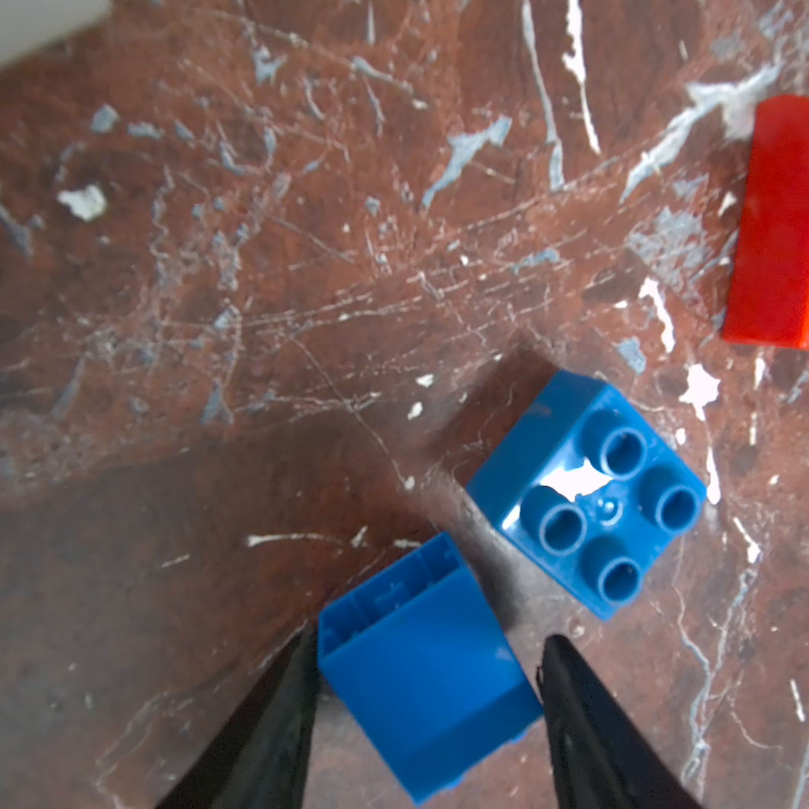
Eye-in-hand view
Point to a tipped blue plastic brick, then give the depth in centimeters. <423, 671>, 8.6 centimetres
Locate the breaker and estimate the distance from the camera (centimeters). Not in frame
